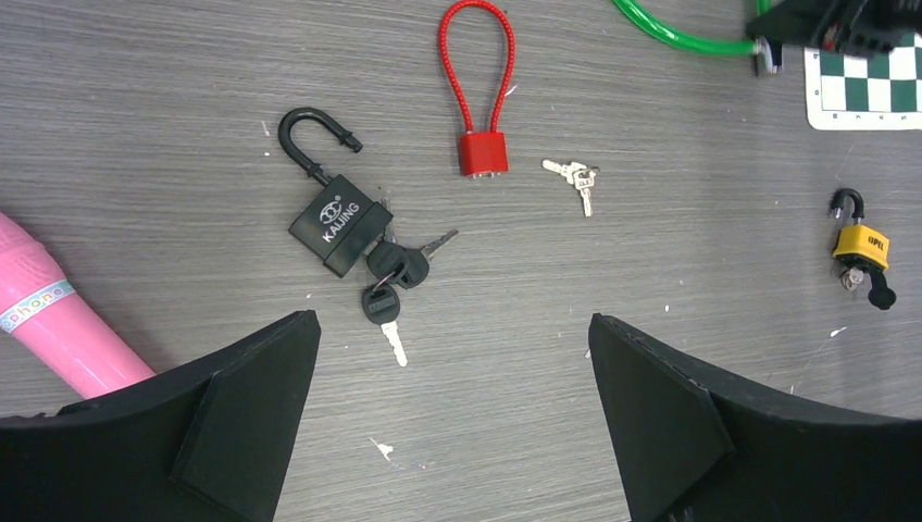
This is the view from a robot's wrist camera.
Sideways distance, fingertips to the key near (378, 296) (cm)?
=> I'd say 5.6 centimetres to the left.
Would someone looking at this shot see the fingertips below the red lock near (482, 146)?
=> Yes.
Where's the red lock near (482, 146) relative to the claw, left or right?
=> right
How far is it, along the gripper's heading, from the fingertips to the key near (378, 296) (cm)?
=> Approx. 12.0 centimetres.
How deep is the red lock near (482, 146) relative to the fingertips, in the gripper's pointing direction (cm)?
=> Approximately 21.2 centimetres.
